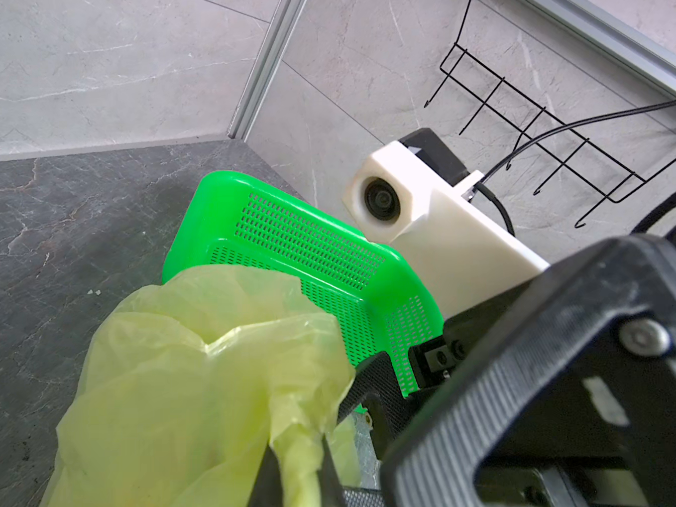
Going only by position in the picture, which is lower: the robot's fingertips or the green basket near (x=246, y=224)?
In the picture, the robot's fingertips appear lower than the green basket near (x=246, y=224).

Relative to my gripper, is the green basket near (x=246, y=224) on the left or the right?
To center on the green basket near (x=246, y=224), the arm must translate left.

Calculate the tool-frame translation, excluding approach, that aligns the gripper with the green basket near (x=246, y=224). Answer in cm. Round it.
To line the gripper up with the green basket near (x=246, y=224) in its own frame, it should move 8 centimetres left and 11 centimetres down.

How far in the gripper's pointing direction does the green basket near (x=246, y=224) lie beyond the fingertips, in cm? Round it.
The forward offset of the green basket near (x=246, y=224) from the gripper's fingertips along the gripper's pointing direction is 40 centimetres.

